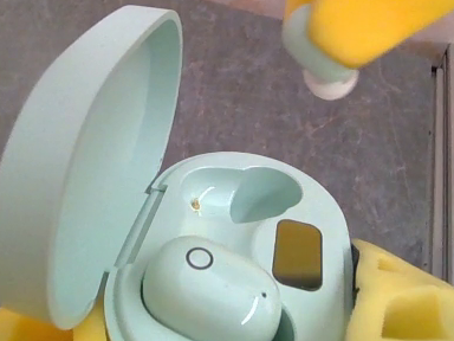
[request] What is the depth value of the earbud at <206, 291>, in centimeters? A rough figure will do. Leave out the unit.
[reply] 6
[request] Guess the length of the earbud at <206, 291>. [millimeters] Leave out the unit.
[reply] 21
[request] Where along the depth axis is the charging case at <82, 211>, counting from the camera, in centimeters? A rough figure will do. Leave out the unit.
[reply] 8
